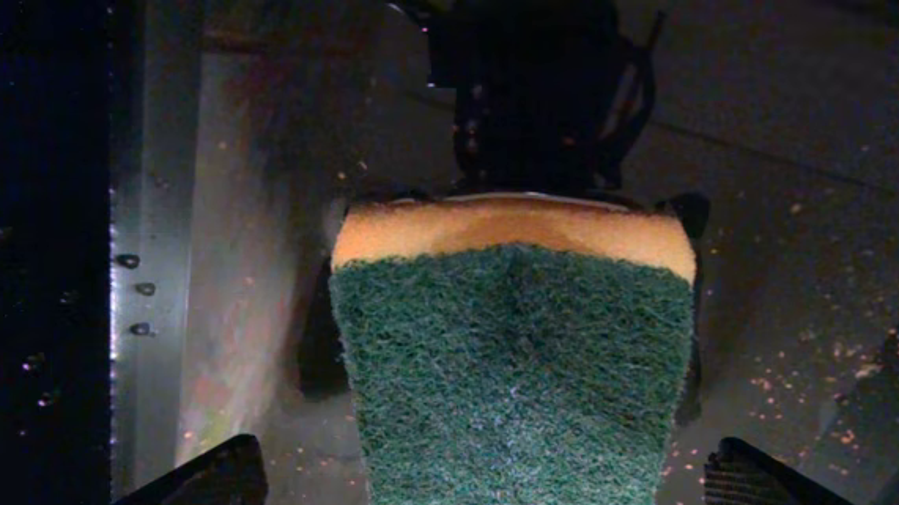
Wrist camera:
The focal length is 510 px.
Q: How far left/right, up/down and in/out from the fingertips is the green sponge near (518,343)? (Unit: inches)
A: Right: 0.2 inches, then up: 1.2 inches, then back: 0.2 inches
